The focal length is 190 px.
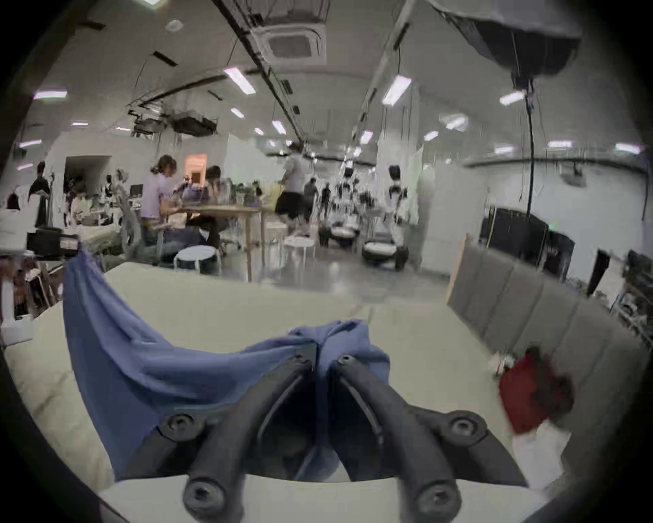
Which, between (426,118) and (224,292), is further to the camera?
(426,118)

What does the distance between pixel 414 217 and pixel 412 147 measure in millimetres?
3187

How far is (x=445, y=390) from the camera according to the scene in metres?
0.414

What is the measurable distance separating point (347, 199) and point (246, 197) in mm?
2153

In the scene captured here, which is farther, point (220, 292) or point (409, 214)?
point (409, 214)

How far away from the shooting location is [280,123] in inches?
213.20

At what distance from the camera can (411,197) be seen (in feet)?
8.280

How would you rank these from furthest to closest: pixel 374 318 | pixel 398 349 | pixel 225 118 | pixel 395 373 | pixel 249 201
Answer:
1. pixel 225 118
2. pixel 249 201
3. pixel 374 318
4. pixel 398 349
5. pixel 395 373

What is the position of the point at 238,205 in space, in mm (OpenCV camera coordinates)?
(-916, -583, 1836)

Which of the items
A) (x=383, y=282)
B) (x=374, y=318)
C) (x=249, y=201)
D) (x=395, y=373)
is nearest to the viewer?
(x=395, y=373)

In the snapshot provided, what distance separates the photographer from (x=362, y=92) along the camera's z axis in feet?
13.591

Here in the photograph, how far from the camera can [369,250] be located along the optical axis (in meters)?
2.839

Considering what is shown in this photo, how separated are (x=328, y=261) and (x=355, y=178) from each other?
1.696 metres

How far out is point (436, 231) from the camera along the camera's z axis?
8.410 feet

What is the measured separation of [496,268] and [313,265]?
2.400 metres

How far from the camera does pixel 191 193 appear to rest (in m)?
1.754

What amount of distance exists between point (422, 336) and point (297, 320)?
19.18 inches

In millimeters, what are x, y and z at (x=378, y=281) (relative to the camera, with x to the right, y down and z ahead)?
(707, 264, 2586)

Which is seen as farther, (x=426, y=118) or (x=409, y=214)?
(x=426, y=118)

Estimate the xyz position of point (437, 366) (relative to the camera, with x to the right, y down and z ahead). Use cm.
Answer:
(36.6, 34.5, 50.8)

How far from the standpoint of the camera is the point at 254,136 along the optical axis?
18.886 ft

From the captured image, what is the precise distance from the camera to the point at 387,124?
14.986 feet

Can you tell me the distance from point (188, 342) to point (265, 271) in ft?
6.267
